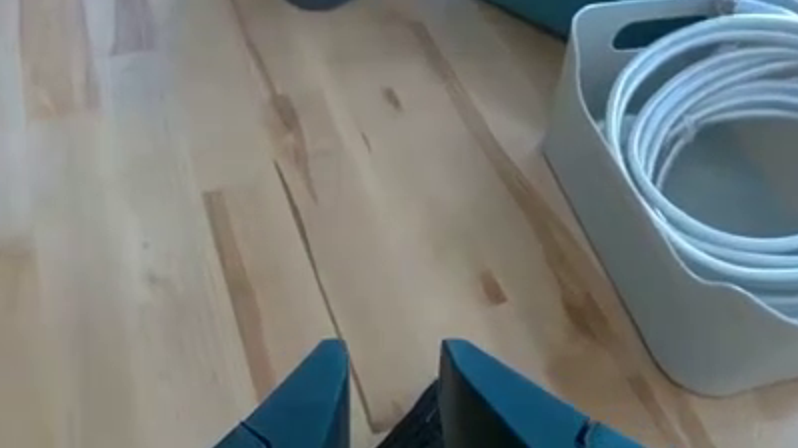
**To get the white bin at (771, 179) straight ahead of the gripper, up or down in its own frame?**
down

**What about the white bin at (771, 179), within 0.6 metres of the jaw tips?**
yes

